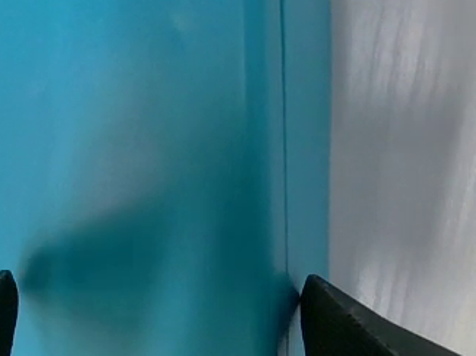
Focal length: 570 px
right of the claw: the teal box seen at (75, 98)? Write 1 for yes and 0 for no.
0

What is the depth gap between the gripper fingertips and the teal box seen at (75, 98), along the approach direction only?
About 2.3 centimetres.

